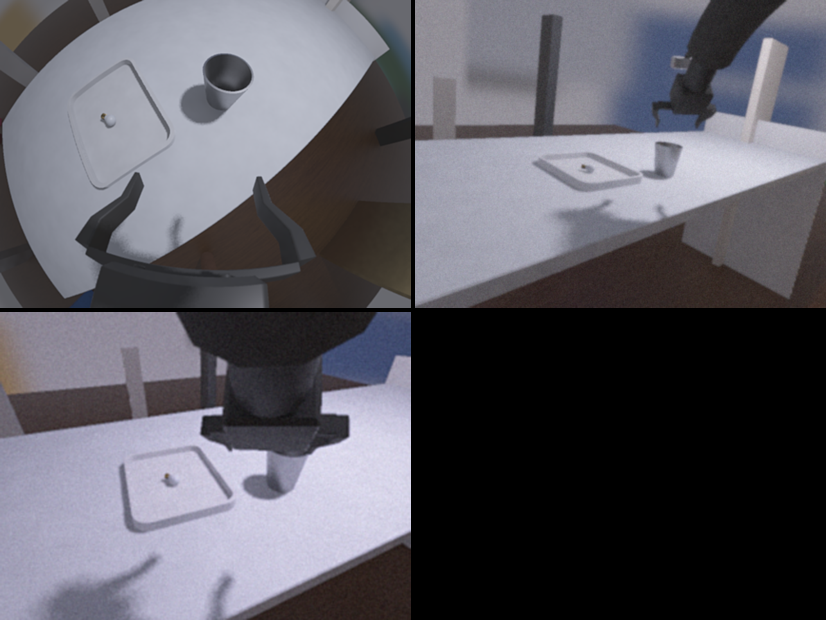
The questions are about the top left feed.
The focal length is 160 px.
Operator: How far is the bulb near (x=108, y=119) from the end effector fingertips, in centimetres? Round it. Answer in JSON.
Robot: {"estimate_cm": 24}
Operator: how much further forward from the gripper tips to the cup near (x=226, y=79)
I need it in centimetres. Round it. Answer in JSON.
Robot: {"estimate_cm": 23}
Operator: left or right to line up w/ the cup near (x=226, y=79)? Answer in JSON.
Robot: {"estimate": "right"}
